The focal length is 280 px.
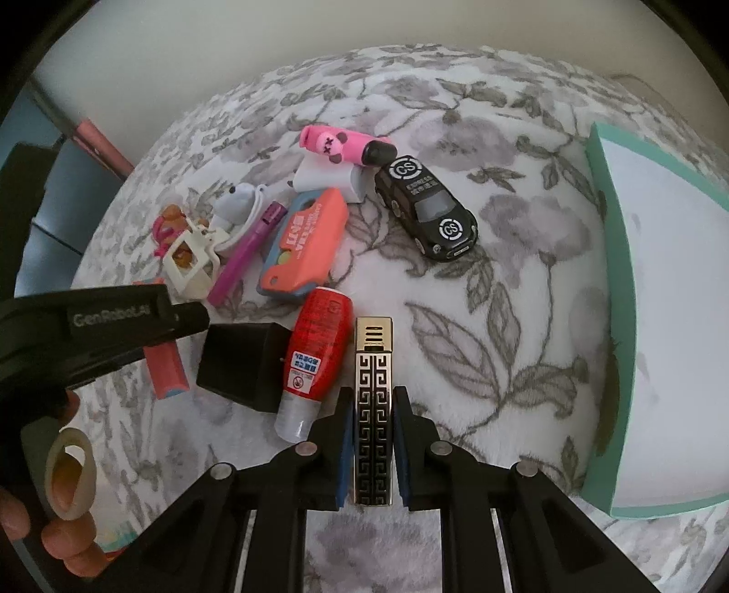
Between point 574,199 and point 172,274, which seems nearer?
point 574,199

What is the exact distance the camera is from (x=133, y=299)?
6.8 centimetres

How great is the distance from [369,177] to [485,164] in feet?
0.26

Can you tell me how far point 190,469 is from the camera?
14.3 cm

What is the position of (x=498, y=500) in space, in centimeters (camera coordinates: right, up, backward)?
(3.6, -5.0, -6.1)

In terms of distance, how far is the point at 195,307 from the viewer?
0.465ft

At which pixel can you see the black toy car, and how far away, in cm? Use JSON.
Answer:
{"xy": [425, 215], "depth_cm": 13.0}

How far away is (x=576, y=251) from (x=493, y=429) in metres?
0.10

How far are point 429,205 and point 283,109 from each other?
0.27 meters

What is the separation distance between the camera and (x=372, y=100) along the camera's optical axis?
7.86 inches

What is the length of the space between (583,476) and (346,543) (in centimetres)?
11.9

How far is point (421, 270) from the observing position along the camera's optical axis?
0.467 feet

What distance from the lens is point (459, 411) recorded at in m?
0.12

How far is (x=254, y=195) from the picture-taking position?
0.565 ft

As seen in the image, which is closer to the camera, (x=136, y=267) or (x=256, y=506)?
(x=256, y=506)

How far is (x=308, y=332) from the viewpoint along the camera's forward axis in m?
0.13

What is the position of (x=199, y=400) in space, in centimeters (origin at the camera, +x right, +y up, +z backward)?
(-11.3, -5.2, -15.7)

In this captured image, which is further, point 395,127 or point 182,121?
point 182,121
